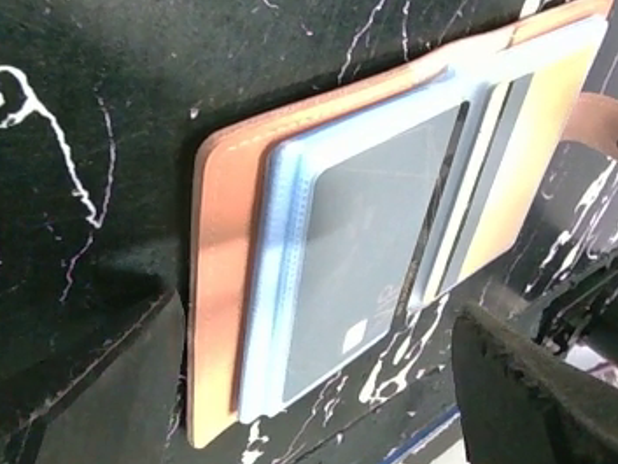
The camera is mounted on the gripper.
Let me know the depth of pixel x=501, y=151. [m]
The depth is 0.204 m.
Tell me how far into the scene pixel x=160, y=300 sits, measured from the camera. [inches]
I'd say 5.4 in.
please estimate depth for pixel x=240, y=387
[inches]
Maybe 7.2 in.
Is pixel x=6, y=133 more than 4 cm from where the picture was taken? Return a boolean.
True
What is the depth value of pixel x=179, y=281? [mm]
Somewhere near 150 mm.
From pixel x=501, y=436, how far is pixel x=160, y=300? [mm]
About 70 mm apart.
